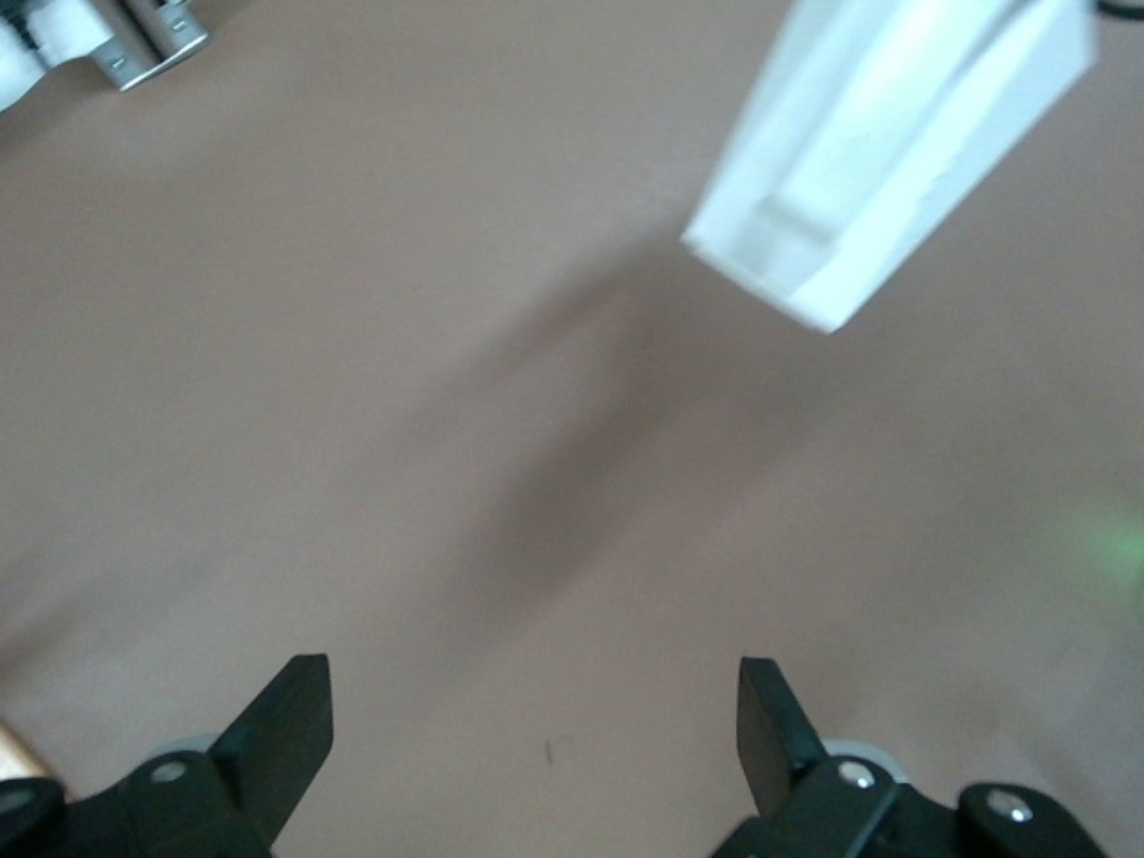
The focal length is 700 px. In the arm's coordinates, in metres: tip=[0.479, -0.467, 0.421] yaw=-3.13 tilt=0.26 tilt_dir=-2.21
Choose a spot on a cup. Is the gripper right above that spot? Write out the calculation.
Cup: pixel (894, 134)
Going straight down, the gripper lands at: (487, 569)
Offset right in the image ≈ 0.164 m
Offset up in the image ≈ 0.204 m
Image right, in the arm's axes = (cos(yaw), sin(yaw)) = (cos(-3.13), sin(-3.13)) = (-1.000, -0.012)
Image up, in the arm's axes = (-sin(yaw), cos(yaw)) = (0.012, -1.000)
Move = offset right · image right + offset up · image up = 0.164 · (-1.000, -0.012) + 0.204 · (0.012, -1.000) = (-0.162, -0.206) m
Target = tip + move = (0.479, -0.467) + (-0.162, -0.206) = (0.317, -0.673) m
Length of the move = √((-0.162)² + (-0.206)²) = 0.262 m
Lined up (within 0.02 m)? 0.262 ≥ 0.02, so no
